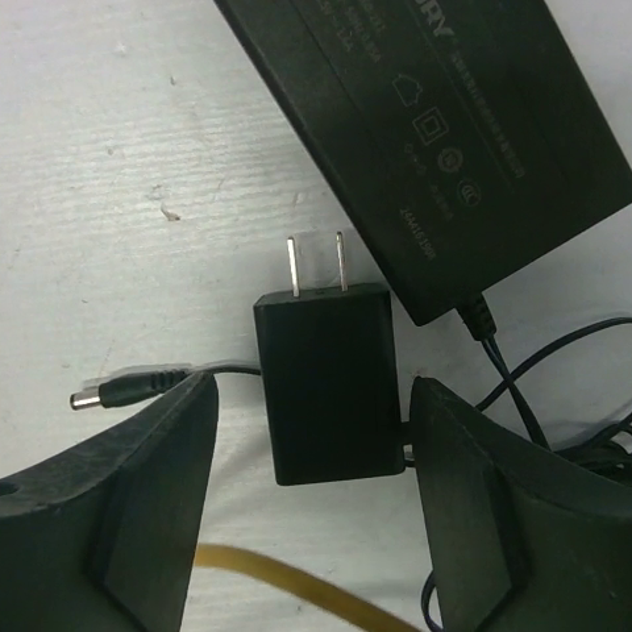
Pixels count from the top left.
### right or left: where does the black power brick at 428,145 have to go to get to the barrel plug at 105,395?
Left

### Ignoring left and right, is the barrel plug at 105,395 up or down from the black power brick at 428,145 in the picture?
Down

